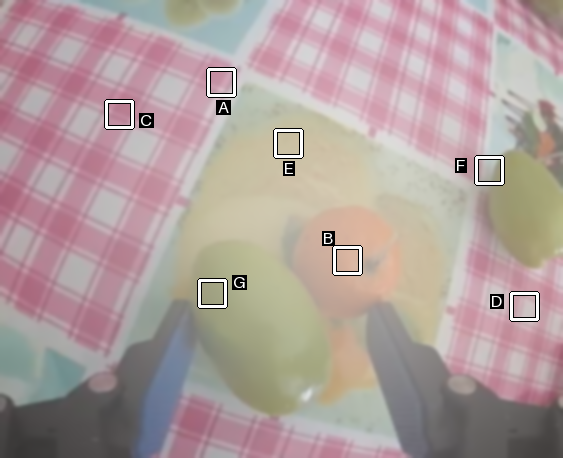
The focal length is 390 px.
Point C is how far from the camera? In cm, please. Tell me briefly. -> Estimated at 13.7 centimeters.
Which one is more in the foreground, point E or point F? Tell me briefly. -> Point E sits closer.
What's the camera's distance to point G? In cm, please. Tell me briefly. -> Close to 10.8 centimeters.
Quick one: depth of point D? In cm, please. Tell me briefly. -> Roughly 16.3 centimeters from the viewpoint.
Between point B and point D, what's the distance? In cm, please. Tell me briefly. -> Just about 11.4 centimeters.
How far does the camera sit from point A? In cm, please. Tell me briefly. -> I'd say 14.9 centimeters.
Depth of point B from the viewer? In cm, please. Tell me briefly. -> 11.7 centimeters from the camera.
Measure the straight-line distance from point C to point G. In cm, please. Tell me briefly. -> That's roughly 8.1 centimeters.
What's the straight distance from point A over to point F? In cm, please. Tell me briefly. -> roughly 13.5 centimeters
